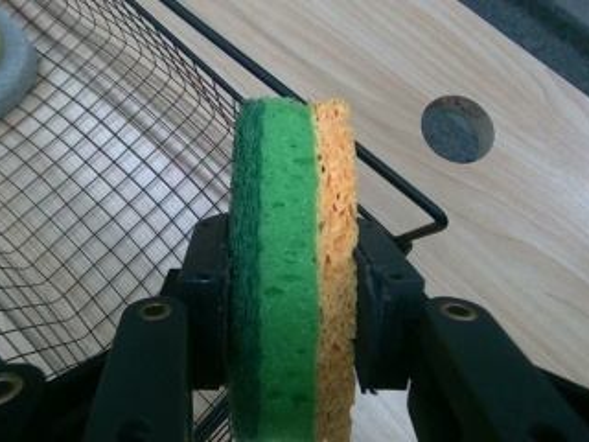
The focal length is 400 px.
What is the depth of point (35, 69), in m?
0.26
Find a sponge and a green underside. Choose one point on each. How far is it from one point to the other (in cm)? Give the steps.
Sponge: pixel (291, 214), depth ≈ 7.9 cm
Green underside: pixel (275, 174), depth ≈ 8.1 cm
Difference in the image plane ≈ 0.9 cm
Depth difference = 8.1 - 7.9 = 0.2 cm
Total distance = √(difference in the image plane² + depth difference²) = √(0.9² + 0.2²) = 0.9 cm
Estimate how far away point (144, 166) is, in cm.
25.1
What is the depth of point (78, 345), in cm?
22.2
